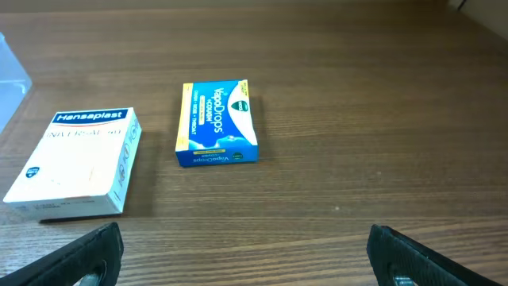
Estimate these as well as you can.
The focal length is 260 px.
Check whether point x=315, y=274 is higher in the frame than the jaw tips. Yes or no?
No
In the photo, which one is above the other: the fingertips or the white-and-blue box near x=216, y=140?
The white-and-blue box near x=216, y=140
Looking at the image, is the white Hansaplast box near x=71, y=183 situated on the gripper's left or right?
Left
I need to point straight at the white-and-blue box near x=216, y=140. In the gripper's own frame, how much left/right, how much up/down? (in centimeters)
Left by 3.6 cm / down by 3.3 cm
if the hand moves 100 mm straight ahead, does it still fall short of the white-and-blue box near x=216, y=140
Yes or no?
Yes
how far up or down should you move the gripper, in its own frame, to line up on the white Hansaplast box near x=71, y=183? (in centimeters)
Down by 4.5 cm
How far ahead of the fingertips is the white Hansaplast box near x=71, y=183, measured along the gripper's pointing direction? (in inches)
~4.0 in
